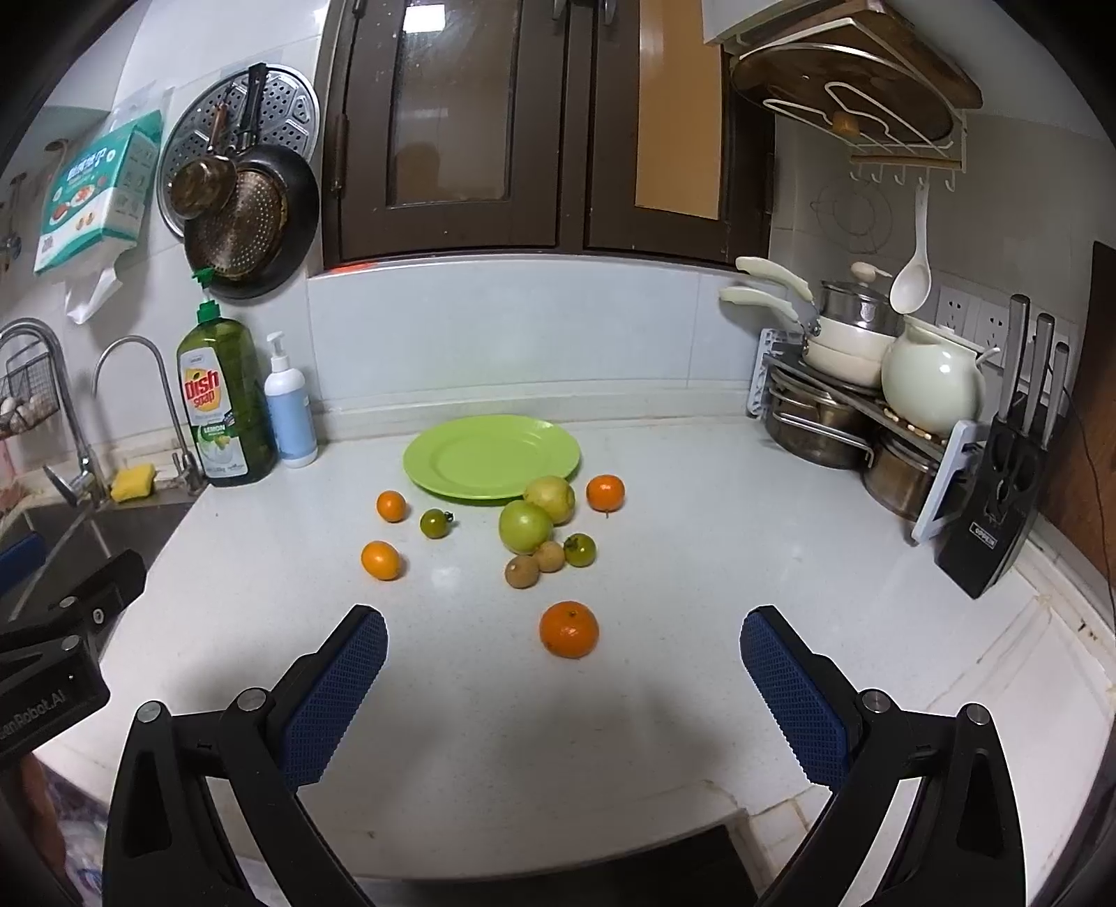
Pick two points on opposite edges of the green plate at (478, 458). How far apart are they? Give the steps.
Physical size ≈ 21.9 cm
Edges: (403, 457), (579, 457)
Apparent size = 579 - 403 = 176 px
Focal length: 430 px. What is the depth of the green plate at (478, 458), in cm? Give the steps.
Distance = focal length · physical size / apparent size = 430 · 21.9 / 176 = 53.5 cm
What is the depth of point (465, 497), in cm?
44.2
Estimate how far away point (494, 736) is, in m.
0.236
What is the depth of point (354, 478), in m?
0.499
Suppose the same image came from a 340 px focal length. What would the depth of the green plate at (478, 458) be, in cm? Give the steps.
Distance = focal length · physical size / apparent size = 340 · 21.9 / 176 = 42.3 cm
